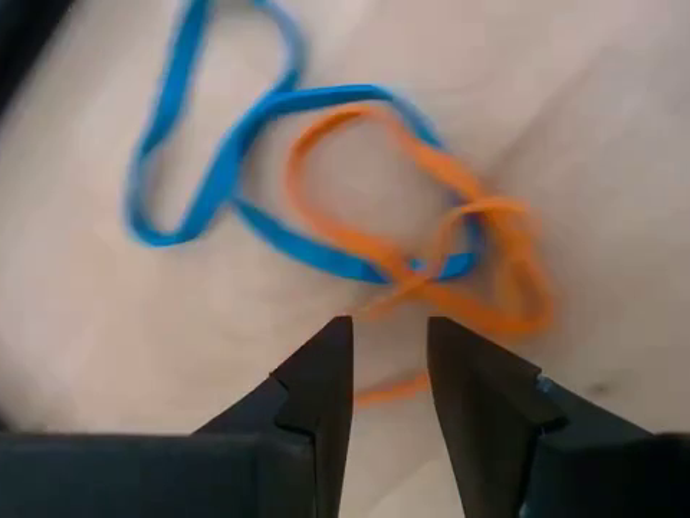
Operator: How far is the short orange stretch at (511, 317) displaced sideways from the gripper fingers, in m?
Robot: 0.029m to the right to line up with the short orange stretch at (511, 317).
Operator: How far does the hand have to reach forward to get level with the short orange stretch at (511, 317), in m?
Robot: 0.006m.
